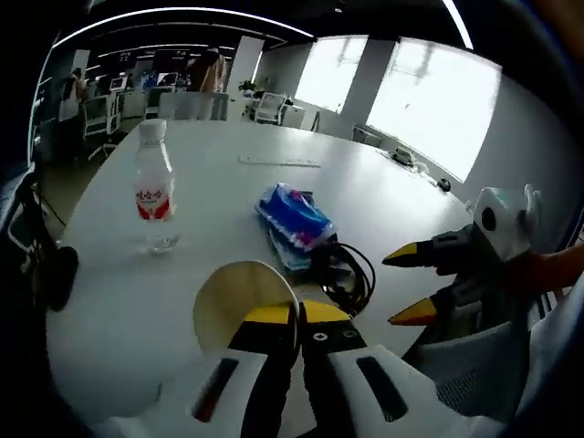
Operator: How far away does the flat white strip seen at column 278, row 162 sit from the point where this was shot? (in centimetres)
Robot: approx. 59.2 cm
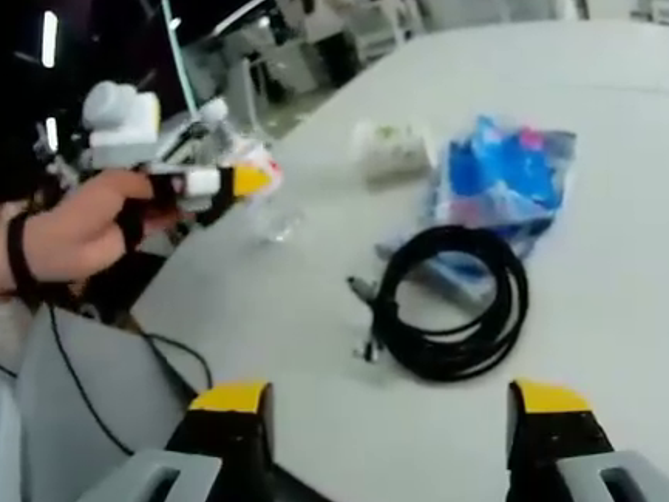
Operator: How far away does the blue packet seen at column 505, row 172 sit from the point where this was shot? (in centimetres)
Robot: approx. 25.8 cm
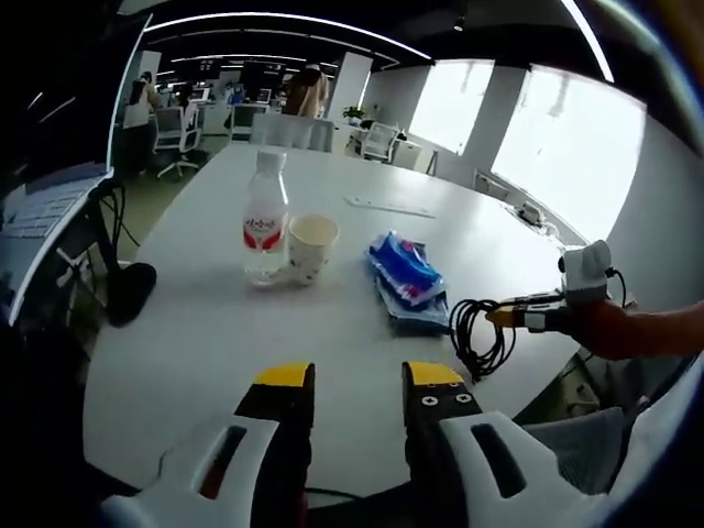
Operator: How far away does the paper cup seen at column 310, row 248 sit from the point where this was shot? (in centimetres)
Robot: approx. 27.1 cm
